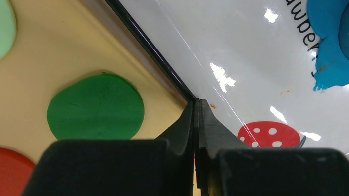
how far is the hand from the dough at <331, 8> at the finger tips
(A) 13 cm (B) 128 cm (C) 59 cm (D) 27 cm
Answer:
(A)
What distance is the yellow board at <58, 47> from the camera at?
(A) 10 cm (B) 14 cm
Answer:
(B)
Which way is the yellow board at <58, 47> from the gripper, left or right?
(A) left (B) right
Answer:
(A)
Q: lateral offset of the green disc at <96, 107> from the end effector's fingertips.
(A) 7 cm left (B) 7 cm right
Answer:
(A)
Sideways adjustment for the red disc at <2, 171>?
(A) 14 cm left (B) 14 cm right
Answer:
(A)
